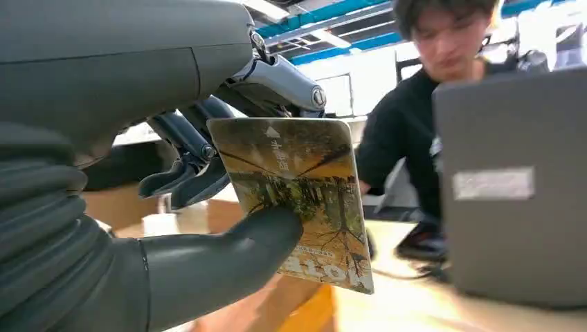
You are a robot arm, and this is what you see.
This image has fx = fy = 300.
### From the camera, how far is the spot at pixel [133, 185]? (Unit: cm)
~87.1 centimeters

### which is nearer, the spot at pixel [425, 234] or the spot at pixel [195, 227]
The spot at pixel [425, 234]

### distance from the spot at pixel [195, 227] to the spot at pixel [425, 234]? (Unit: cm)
~57.1 centimeters

